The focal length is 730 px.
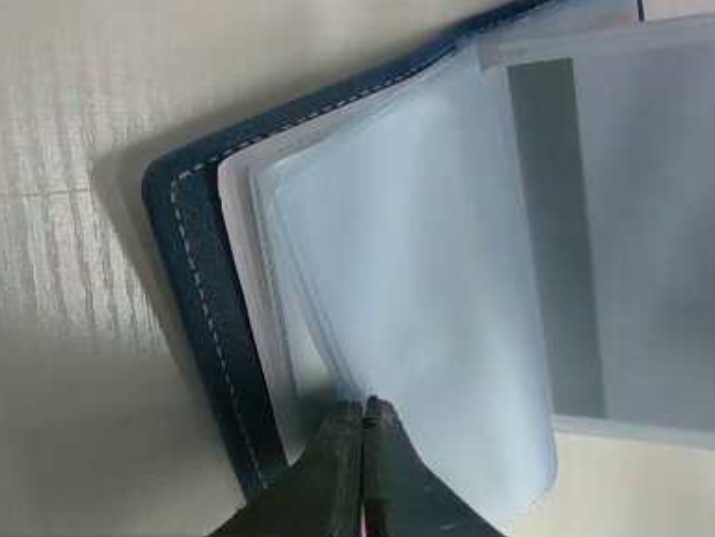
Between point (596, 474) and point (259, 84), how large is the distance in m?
0.18

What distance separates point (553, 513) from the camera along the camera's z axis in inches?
8.86

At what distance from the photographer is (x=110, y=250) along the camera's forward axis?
0.383 ft

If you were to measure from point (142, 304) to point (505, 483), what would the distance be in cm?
10.1

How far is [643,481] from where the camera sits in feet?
0.87

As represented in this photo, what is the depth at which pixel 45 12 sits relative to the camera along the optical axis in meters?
0.11

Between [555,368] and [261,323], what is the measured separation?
8.2 cm

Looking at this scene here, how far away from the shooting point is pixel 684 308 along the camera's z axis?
15.1cm

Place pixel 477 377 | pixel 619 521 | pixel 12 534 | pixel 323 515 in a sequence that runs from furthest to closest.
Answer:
pixel 619 521
pixel 477 377
pixel 12 534
pixel 323 515

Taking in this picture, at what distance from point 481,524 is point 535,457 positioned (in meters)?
0.10

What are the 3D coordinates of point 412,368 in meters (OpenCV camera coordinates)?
(0.012, 0.021, 0.153)

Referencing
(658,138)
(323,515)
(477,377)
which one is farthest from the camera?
(477,377)

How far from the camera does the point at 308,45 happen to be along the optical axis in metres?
0.14

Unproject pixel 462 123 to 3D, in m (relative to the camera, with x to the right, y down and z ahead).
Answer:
(0.022, -0.030, 0.153)

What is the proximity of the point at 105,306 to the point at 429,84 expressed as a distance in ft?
0.25

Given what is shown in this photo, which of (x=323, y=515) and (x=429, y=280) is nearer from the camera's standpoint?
(x=323, y=515)

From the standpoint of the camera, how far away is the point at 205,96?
0.409ft

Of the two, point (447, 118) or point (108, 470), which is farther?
point (447, 118)

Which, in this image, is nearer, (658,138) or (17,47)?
(17,47)

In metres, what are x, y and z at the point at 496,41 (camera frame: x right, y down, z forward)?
(0.029, -0.047, 0.157)

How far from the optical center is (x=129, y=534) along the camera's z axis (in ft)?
0.41

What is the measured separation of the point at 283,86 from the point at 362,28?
0.02m

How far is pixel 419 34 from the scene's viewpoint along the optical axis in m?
0.15
